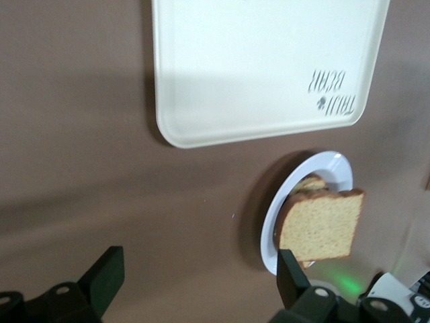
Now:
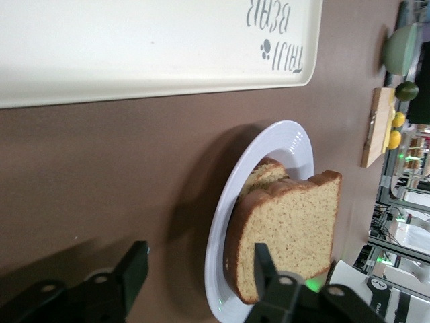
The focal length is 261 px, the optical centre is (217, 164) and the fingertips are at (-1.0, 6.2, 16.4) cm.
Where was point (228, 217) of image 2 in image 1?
[280, 205]
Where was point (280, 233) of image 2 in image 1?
[311, 221]
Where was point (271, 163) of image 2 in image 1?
[315, 177]
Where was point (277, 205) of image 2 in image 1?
[311, 204]
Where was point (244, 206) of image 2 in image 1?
[290, 201]
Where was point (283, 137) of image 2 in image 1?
[326, 162]
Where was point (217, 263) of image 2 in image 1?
[269, 230]
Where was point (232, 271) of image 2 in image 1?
[277, 237]
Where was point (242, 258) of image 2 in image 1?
[284, 230]
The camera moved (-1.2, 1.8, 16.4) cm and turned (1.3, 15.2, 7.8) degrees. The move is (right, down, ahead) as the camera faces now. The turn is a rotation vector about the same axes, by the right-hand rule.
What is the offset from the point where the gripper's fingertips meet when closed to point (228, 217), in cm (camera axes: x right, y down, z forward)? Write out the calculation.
In image 1: (280, 205)
Lens distortion: small
With the camera's turn undone = (280, 205) rotated by (-1.3, -15.2, -7.8) degrees = (215, 206)
Disparity in x = 215 - 228 = -13 px
Pixels from centre = 215 - 217 = -2 px
Depth = (focal length × move right - pixels from centre × move ahead) / disparity = (261 × (-1.2) - (-2) × 16.4) / (-13) = (-313.2 - (-32.8)) / (-13) = -280.4 / (-13) = 21.6 cm
Right of the camera = (x - centre x) × depth / focal length = (228 - 217) × 21.6 / 261 = 0.9 cm
Down from the camera = (y - centre y) × depth / focal length = (217 - 164) × 21.6 / 261 = 4.4 cm
From the fingertips = (right, down, depth) - fingertips = (0.9, 4.4, 21.6) - (-1.0, 6.2, 16.4) = (1.9, -1.8, 5.2) cm
Would the fingertips close on that exact spot? no
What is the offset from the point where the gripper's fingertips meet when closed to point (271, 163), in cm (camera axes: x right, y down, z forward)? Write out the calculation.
In image 1: (315, 177)
Lens distortion: small
With the camera's turn undone = (315, 177) rotated by (-1.3, -15.2, -7.8) degrees = (243, 174)
Disparity in x = 243 - 271 = -28 px
Pixels from centre = 243 - 217 = 26 px
Depth = (focal length × move right - pixels from centre × move ahead) / disparity = (261 × (-1.2) - 26 × 16.4) / (-28) = (-313.2 - 426.4) / (-28) = -739.6 / (-28) = 26.4 cm
Right of the camera = (x - centre x) × depth / focal length = (271 - 217) × 26.4 / 261 = 5.5 cm
Down from the camera = (y - centre y) × depth / focal length = (163 - 164) × 26.4 / 261 = -0.1 cm
From the fingertips = (right, down, depth) - fingertips = (5.5, -0.1, 26.4) - (-1.0, 6.2, 16.4) = (6.5, -6.3, 10.0) cm
Would the fingertips close on that exact spot? no
